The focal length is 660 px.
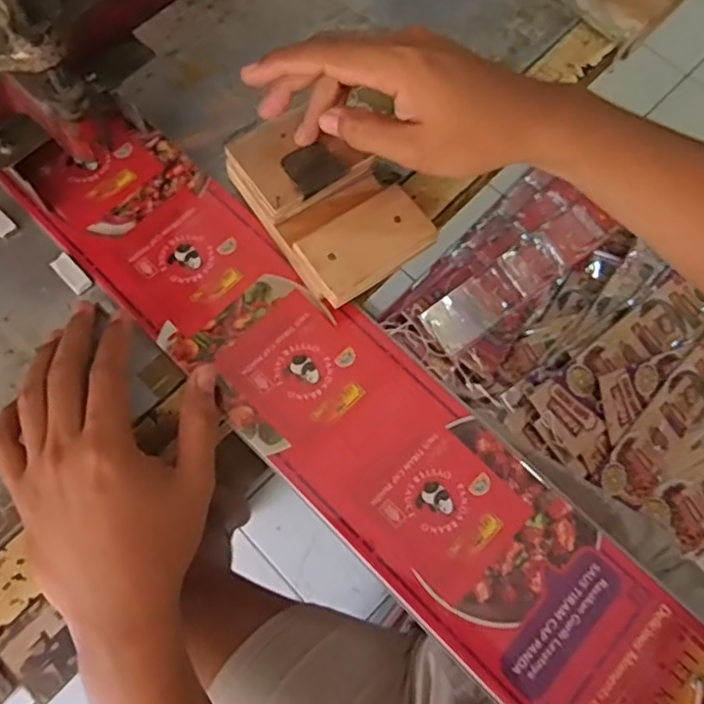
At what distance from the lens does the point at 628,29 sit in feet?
1.66

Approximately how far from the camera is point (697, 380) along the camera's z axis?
4.064 ft

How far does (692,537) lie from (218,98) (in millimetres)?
1223

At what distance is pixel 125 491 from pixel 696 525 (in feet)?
4.10

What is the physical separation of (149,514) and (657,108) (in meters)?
1.80

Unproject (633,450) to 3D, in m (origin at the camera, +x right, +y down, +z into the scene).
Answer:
(0.494, 0.170, 1.192)

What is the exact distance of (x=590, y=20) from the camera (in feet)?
1.66

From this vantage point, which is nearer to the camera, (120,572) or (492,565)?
(120,572)

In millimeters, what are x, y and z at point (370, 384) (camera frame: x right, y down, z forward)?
(11, 19, 401)

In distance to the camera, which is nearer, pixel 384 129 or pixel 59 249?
pixel 384 129

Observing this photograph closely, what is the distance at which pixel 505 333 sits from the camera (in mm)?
1341

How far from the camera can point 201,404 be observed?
362 mm

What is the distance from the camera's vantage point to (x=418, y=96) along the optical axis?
0.35 meters

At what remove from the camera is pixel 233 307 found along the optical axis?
1.349 feet

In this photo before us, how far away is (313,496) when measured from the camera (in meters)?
0.38

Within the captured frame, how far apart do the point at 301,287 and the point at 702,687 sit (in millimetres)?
308

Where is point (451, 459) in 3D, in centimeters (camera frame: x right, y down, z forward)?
(5.7, 6.2, 39.0)

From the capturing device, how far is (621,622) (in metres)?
0.37

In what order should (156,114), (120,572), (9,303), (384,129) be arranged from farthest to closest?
(156,114), (9,303), (384,129), (120,572)

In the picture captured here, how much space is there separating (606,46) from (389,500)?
0.38m

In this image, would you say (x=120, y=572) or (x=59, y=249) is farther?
(x=59, y=249)

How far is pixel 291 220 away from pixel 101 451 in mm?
177

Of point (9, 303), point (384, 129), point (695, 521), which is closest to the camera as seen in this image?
point (384, 129)
